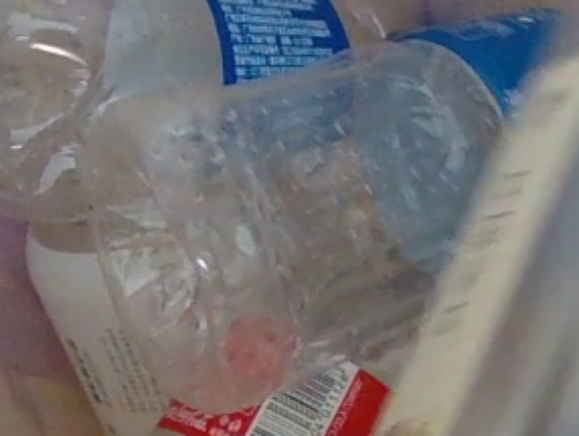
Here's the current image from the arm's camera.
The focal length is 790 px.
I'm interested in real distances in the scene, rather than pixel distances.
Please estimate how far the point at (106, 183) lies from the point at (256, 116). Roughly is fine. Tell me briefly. Just about 3 cm.
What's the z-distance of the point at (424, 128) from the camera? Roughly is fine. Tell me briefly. 16 cm, roughly.
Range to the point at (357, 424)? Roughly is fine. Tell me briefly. I'd say 18 cm.
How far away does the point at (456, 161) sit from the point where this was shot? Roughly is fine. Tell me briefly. Looks like 16 cm.
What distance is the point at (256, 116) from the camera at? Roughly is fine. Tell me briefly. 16 cm.
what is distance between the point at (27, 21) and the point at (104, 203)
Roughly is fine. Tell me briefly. That's roughly 5 cm.
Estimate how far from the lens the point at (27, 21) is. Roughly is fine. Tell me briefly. Maybe 18 cm.
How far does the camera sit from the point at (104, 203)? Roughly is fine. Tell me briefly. Estimated at 16 cm.
